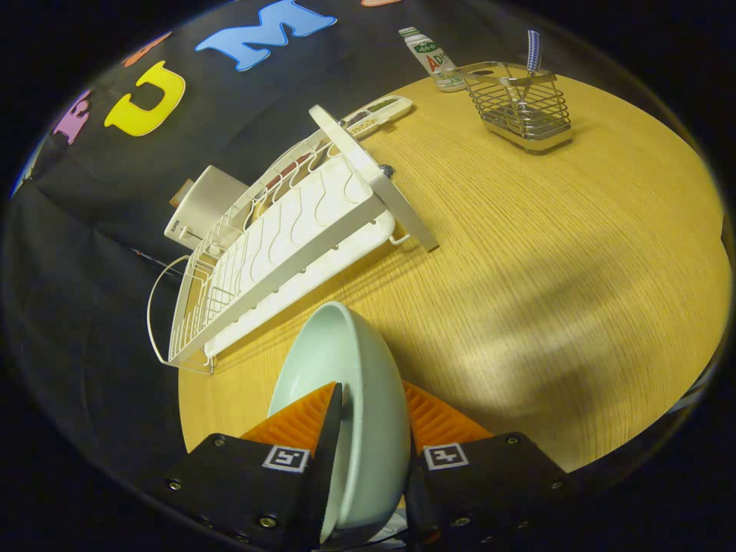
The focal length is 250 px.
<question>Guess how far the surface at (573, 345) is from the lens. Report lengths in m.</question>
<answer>0.107 m</answer>
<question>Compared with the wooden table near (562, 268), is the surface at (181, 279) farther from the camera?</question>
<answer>yes</answer>
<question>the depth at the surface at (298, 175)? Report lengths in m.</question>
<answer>0.426 m</answer>
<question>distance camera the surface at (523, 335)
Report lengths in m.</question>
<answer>0.132 m</answer>
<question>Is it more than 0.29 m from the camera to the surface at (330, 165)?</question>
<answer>yes</answer>
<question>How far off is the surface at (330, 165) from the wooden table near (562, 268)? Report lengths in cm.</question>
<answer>36.8 cm</answer>
